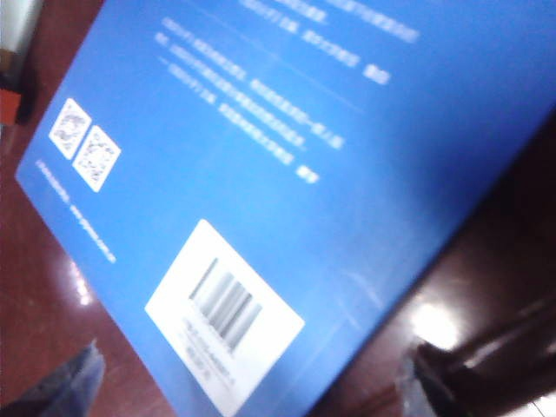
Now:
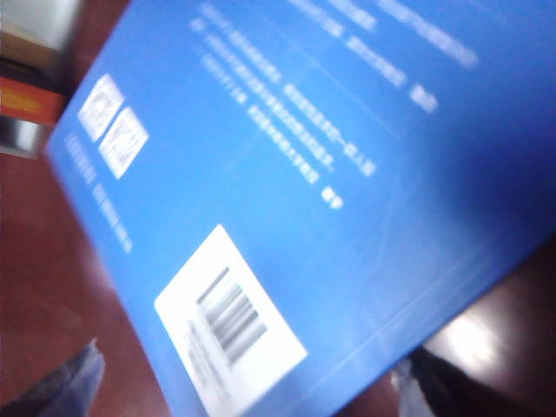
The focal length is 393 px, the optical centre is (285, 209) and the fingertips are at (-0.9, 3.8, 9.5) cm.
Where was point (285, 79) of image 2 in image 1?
[249, 76]
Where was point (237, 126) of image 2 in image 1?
[209, 125]
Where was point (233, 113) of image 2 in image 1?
[203, 113]
